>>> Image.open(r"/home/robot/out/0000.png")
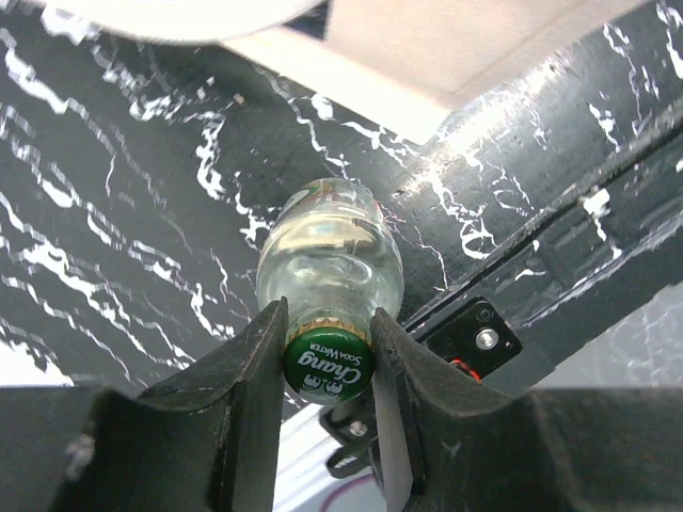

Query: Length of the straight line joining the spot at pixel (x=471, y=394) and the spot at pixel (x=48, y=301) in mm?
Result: 405 millimetres
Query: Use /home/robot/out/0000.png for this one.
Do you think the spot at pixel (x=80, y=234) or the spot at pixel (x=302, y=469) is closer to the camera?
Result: the spot at pixel (x=80, y=234)
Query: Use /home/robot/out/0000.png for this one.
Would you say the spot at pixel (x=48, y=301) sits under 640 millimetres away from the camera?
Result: yes
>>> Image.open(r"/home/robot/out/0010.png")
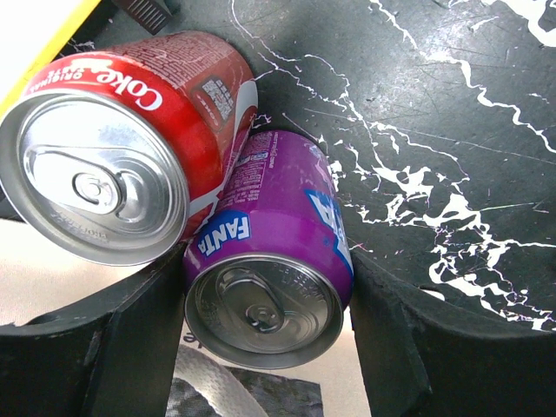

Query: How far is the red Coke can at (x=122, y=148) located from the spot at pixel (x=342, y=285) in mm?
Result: 79 millimetres
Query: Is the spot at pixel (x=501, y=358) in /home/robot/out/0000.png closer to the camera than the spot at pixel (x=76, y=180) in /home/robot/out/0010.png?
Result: no
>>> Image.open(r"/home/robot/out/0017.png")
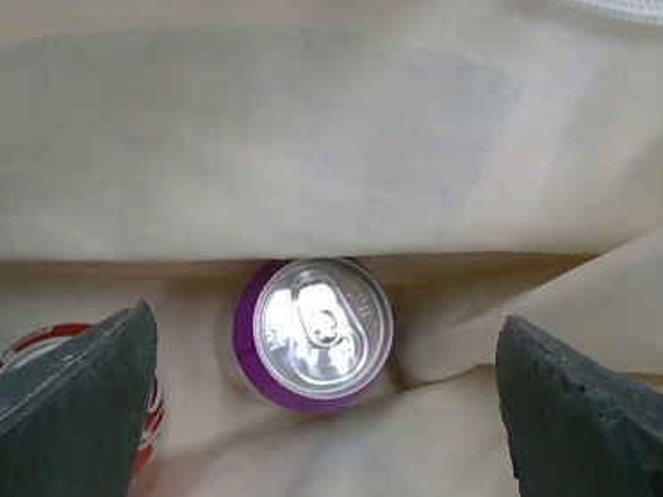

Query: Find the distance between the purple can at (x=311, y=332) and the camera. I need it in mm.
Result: 263 millimetres
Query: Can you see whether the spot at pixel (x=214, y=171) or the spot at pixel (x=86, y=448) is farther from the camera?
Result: the spot at pixel (x=214, y=171)
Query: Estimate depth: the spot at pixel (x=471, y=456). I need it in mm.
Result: 265 millimetres
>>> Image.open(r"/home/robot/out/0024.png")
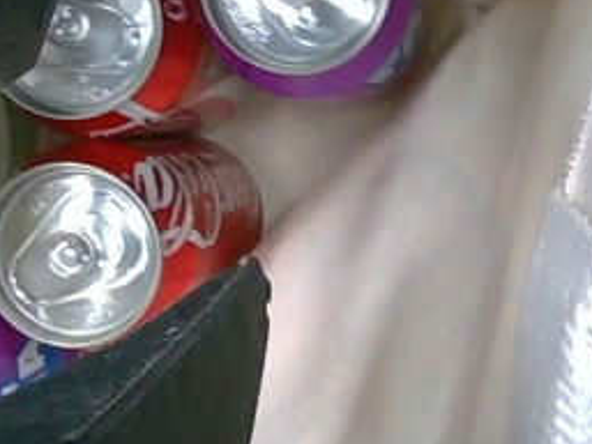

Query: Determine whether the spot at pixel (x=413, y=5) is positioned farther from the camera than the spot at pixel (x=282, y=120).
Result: no
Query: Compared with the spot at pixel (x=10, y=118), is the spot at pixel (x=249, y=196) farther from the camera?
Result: yes
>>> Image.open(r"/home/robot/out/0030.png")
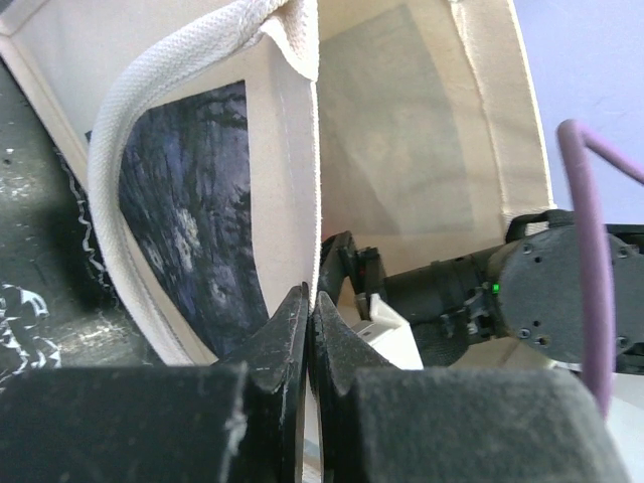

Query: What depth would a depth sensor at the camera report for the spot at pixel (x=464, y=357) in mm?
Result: 262 millimetres
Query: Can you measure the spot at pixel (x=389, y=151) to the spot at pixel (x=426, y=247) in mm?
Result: 83 millimetres
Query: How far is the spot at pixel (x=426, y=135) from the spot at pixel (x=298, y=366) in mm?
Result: 256 millimetres
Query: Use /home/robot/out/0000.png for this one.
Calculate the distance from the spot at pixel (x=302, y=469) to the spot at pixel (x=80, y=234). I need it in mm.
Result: 312 millimetres
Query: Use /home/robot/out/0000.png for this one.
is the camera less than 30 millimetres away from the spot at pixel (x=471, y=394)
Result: no
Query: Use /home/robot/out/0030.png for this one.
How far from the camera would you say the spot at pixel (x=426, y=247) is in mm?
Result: 323 millimetres
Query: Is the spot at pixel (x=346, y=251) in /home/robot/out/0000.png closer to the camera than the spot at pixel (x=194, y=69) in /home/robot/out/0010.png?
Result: no
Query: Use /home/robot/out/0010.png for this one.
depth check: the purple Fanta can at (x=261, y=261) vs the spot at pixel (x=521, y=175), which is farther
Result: the spot at pixel (x=521, y=175)
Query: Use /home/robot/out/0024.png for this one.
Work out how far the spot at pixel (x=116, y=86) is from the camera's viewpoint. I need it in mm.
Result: 265 millimetres
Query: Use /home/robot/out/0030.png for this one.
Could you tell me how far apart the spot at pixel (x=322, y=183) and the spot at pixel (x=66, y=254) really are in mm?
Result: 233 millimetres
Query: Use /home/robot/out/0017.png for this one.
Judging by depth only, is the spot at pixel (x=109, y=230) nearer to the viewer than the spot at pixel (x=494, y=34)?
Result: no
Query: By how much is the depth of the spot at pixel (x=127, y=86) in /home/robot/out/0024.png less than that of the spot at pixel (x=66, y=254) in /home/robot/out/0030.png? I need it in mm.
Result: 67 millimetres
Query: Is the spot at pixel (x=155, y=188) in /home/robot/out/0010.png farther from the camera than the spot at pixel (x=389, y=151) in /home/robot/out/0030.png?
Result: no
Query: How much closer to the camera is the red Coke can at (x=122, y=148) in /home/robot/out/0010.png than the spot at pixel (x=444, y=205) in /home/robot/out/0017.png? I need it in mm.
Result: 136 millimetres
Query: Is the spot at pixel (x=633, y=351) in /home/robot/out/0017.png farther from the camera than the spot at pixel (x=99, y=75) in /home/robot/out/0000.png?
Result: no
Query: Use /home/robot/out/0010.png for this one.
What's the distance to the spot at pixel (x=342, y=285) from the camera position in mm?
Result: 113 millimetres
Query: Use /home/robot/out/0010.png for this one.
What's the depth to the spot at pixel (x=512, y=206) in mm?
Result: 212 millimetres
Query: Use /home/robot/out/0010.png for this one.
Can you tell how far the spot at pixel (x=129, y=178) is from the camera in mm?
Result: 91 millimetres
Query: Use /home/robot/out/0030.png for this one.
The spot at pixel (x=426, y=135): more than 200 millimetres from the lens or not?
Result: yes
